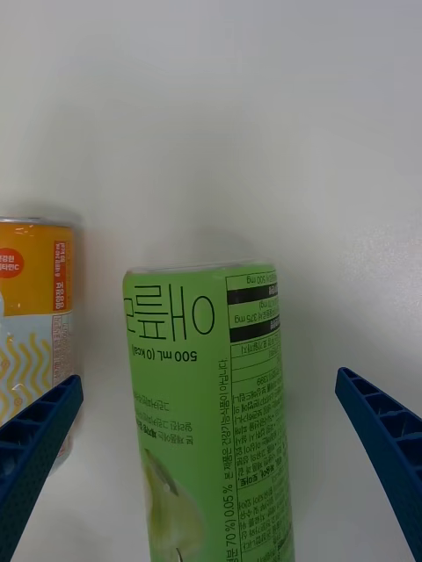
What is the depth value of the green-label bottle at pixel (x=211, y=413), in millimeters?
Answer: 119
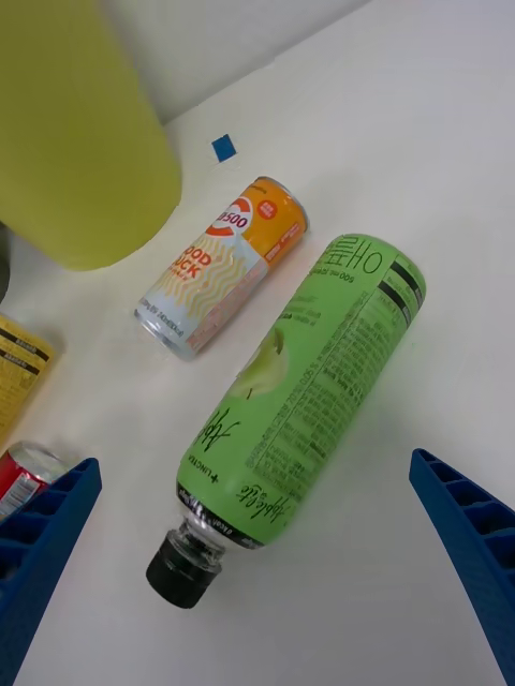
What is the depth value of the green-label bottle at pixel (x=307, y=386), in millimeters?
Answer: 199
